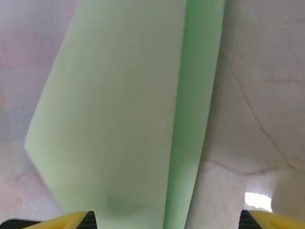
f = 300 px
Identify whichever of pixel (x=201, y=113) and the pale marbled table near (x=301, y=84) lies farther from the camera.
Measured from the camera, the farther of pixel (x=201, y=113) and the pale marbled table near (x=301, y=84) is pixel (x=201, y=113).

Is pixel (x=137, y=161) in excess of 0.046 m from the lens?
Yes

